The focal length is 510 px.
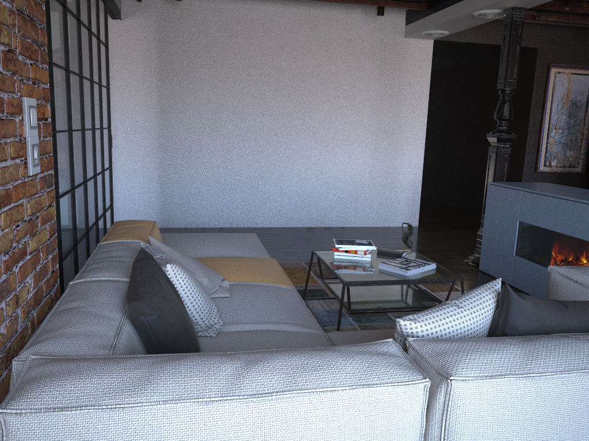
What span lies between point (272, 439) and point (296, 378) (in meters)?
0.15

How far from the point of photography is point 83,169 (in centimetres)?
369

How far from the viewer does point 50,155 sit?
202 centimetres

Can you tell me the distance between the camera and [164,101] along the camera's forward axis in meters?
5.94

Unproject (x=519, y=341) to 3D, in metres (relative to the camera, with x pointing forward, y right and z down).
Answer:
(1.54, 0.68, 0.35)

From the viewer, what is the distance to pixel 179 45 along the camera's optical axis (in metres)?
5.86

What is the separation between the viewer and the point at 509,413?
1.35 m

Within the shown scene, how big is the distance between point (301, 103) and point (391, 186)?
1619 mm

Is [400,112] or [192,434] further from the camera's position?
[400,112]

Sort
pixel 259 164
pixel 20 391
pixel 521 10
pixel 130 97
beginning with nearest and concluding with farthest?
pixel 20 391, pixel 521 10, pixel 130 97, pixel 259 164

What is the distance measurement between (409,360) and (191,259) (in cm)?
142

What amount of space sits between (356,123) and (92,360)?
559 cm

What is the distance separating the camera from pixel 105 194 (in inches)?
181

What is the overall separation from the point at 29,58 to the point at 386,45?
5314mm

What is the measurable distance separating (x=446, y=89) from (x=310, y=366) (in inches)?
344

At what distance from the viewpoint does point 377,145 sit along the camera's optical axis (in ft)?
21.6

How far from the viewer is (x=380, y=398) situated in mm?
1279

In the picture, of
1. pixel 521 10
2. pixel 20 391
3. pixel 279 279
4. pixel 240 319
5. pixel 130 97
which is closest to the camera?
pixel 20 391

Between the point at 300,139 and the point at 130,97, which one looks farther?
the point at 300,139

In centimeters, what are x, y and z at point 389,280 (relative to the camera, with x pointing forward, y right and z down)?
(296, 55, 33)

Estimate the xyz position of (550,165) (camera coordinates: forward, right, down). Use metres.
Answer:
(7.09, 3.56, -0.81)

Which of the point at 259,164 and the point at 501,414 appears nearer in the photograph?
the point at 501,414

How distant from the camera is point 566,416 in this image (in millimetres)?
1384
